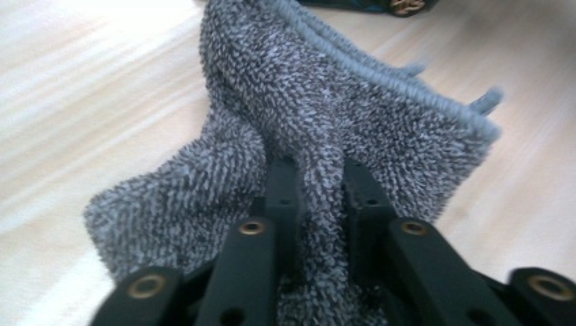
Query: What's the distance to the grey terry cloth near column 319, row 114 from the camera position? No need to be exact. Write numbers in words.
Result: Ninety-three millimetres.
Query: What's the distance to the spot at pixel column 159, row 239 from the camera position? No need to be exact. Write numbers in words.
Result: Eighty-four millimetres.
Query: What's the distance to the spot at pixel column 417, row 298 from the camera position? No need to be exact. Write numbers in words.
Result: Fifty-two millimetres.
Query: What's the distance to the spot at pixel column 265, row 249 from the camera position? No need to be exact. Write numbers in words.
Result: Sixty millimetres.
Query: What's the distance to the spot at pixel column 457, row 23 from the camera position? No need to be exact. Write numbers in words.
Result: One hundred sixty-seven millimetres.
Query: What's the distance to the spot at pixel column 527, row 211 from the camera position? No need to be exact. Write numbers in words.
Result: One hundred thirty-three millimetres.
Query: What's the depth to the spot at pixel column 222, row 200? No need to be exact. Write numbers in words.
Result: Eighty-nine millimetres.
